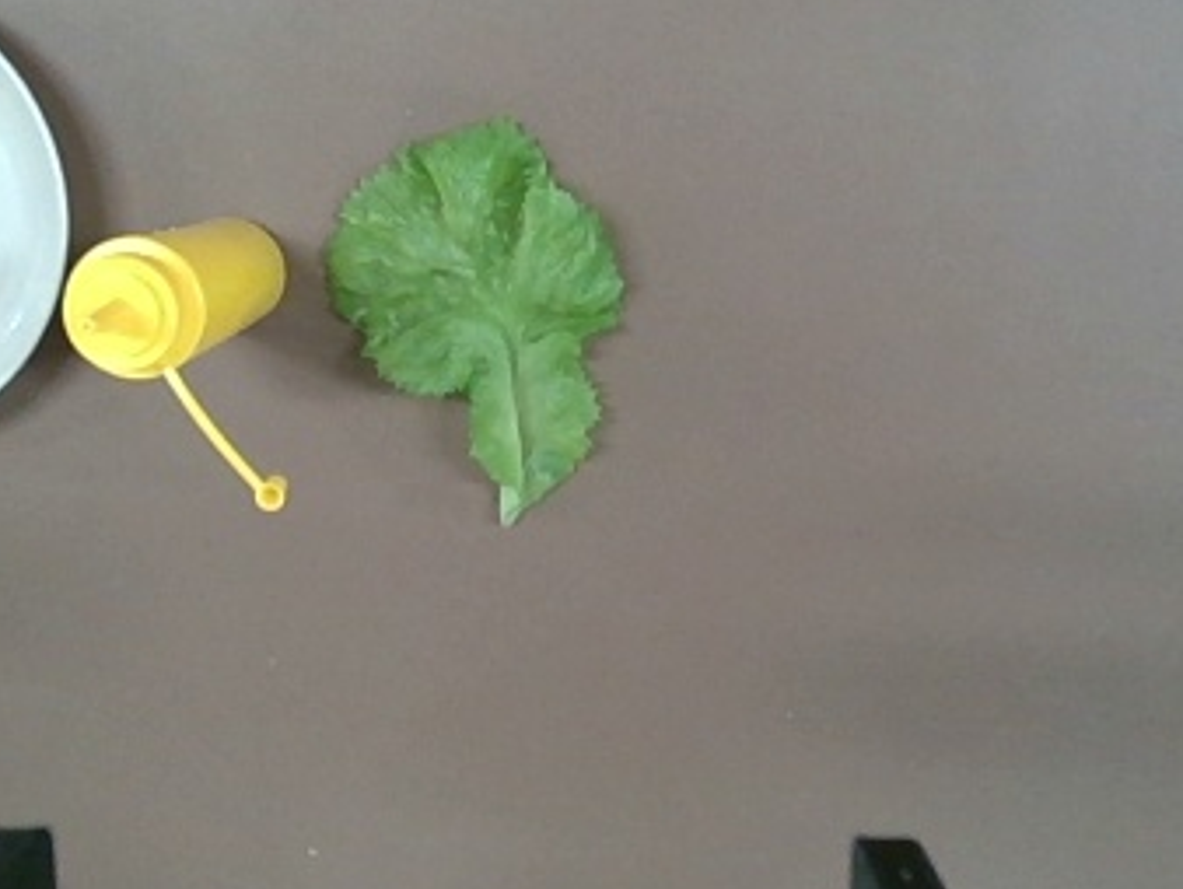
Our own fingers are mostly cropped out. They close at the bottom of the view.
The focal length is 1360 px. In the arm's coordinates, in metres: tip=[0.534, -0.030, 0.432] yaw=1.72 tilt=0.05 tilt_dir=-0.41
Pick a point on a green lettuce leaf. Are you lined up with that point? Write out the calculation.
Green lettuce leaf: at (470, 274)
Where the gripper would land: (544, 364)
Error right in the image ~ -0.031 m
Error up in the image ~ 0.038 m
Image right, in the arm's axes = (cos(yaw), sin(yaw)) = (cos(1.72), sin(1.72)) = (-0.149, 0.989)
Image up, in the arm's axes = (-sin(yaw), cos(yaw)) = (-0.989, -0.149)
Move = error right * image right + error up * image up = -0.031 * (-0.149, 0.989) + 0.038 * (-0.989, -0.149) = (-0.033, -0.036) m
Target = tip + move = (0.534, -0.030) + (-0.033, -0.036) = (0.501, -0.066) m
Distance to move = sqrt((-0.033)**2 + (-0.036)**2) = 0.049 m
Lined up (within 0.02 m)? 0.049 >= 0.02, so no
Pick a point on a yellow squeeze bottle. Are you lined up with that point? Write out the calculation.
Yellow squeeze bottle: at (152, 299)
Where the gripper would land: (544, 364)
Error right in the image ~ -0.122 m
Error up in the image ~ 0.043 m
Image right, in the arm's axes = (cos(yaw), sin(yaw)) = (cos(1.72), sin(1.72)) = (-0.149, 0.989)
Image up, in the arm's axes = (-sin(yaw), cos(yaw)) = (-0.989, -0.149)
Move = error right * image right + error up * image up = -0.122 * (-0.149, 0.989) + 0.043 * (-0.989, -0.149) = (-0.024, -0.127) m
Target = tip + move = (0.534, -0.030) + (-0.024, -0.127) = (0.510, -0.157) m
Distance to move = sqrt((-0.024)**2 + (-0.127)**2) = 0.129 m
Lined up (within 0.02 m)? 0.129 >= 0.02, so no
